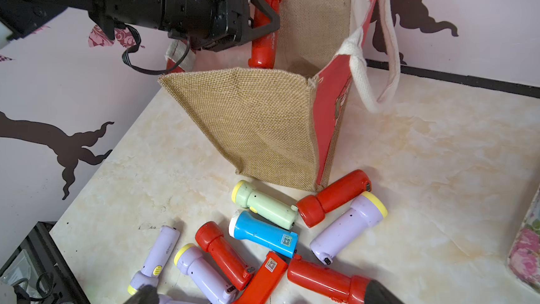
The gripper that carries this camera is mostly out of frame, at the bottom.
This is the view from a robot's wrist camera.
Query: If I wanted my jaws lined up with the red flashlight at <353, 184>, how far would I slide sideways?
A: right 14.6 centimetres
B: left 14.6 centimetres
Result: A: right 14.6 centimetres
Query: Would a move to the left bring the gripper in line with the lilac flashlight at <368, 212>?
A: Yes
B: No
Result: B: No
Query: How far forward of the tool tip is the red flashlight at <353, 184>, along the tool axis?
A: 23.6 centimetres
B: 104.7 centimetres
C: 49.7 centimetres
Result: A: 23.6 centimetres
Query: How far is it, along the gripper's heading, from the fingertips to the lilac flashlight at <368, 212>?
A: 12.6 centimetres
B: 19.4 centimetres
Result: B: 19.4 centimetres
